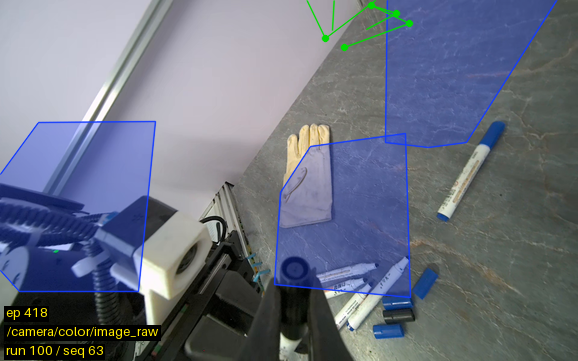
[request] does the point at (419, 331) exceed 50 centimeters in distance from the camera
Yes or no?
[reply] No.
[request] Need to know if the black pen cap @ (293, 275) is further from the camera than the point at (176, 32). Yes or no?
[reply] No.
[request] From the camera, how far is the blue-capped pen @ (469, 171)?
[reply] 25.5 centimeters.
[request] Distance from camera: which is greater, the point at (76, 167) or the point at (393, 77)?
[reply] The point at (76, 167).
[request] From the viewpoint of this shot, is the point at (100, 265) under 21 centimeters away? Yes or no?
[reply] Yes.
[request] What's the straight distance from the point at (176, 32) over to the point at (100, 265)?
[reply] 54.9 centimeters.
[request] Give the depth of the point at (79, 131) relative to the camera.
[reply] 48.0 centimeters.
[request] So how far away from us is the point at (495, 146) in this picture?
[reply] 26.0 centimeters.
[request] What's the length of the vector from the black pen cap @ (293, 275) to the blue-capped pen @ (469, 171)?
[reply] 28.6 centimeters.
